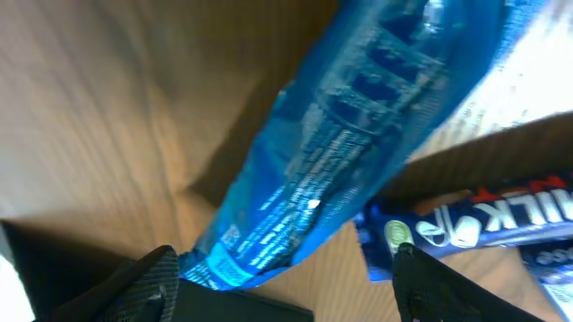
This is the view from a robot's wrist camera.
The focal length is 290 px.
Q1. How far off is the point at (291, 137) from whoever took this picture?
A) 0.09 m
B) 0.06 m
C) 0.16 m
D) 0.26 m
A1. A

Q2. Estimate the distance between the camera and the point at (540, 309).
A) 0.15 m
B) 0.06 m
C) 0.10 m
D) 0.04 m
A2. A

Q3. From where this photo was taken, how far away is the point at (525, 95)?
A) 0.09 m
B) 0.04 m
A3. A

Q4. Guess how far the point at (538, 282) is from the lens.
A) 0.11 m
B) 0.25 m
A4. A

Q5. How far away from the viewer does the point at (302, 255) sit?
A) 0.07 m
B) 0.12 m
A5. B

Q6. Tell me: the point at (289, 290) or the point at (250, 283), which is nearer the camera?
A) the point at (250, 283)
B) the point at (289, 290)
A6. A

